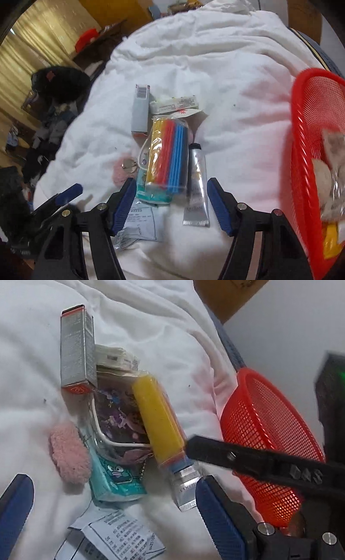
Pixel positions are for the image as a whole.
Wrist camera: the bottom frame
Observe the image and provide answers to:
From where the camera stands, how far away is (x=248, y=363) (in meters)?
1.799

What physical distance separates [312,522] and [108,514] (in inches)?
6.46

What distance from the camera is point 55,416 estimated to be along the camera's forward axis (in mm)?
188

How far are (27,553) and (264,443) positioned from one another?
280 mm

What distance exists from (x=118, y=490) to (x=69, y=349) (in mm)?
143

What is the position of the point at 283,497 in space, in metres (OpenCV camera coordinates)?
(0.154, 0.102, 0.296)

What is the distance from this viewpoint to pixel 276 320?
1648 millimetres

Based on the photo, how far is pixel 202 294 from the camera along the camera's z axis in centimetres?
230.5

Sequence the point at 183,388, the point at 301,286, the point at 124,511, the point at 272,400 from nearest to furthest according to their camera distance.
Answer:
1. the point at 124,511
2. the point at 183,388
3. the point at 272,400
4. the point at 301,286

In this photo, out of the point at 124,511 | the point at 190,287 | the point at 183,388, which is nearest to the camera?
the point at 124,511

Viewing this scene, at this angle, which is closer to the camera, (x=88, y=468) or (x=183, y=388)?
(x=88, y=468)

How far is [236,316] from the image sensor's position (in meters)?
1.946

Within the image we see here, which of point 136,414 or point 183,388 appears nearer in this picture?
point 136,414

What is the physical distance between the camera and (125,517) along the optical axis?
18.7 centimetres

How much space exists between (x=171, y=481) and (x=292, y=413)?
42.9cm

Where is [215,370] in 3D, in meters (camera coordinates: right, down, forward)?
(0.095, -0.103, 0.512)

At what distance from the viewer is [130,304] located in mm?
432

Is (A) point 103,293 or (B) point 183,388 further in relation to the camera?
(A) point 103,293

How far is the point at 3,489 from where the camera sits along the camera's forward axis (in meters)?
0.114

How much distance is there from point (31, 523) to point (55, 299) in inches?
11.28

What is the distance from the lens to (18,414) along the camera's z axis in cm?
14.7

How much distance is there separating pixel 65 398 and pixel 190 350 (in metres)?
0.235

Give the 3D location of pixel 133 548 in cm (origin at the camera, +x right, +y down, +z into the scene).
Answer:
(-2.3, 9.0, 15.4)
